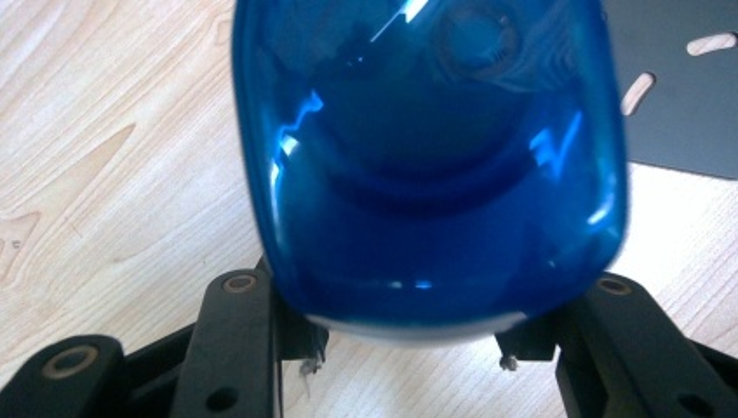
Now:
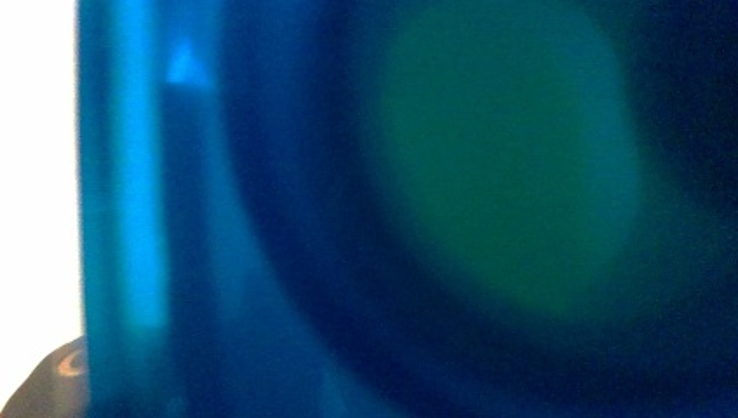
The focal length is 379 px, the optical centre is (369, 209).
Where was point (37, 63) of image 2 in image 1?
out of view
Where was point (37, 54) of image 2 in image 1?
out of view
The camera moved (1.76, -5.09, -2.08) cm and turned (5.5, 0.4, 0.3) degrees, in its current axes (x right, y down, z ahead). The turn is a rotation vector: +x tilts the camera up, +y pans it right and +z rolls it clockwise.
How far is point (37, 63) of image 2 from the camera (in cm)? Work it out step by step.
Match in image 1: out of view, so can't triangulate
Depth ~ 26.0 cm
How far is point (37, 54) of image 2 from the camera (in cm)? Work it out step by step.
Match in image 1: out of view, so can't triangulate
Depth ~ 26.2 cm
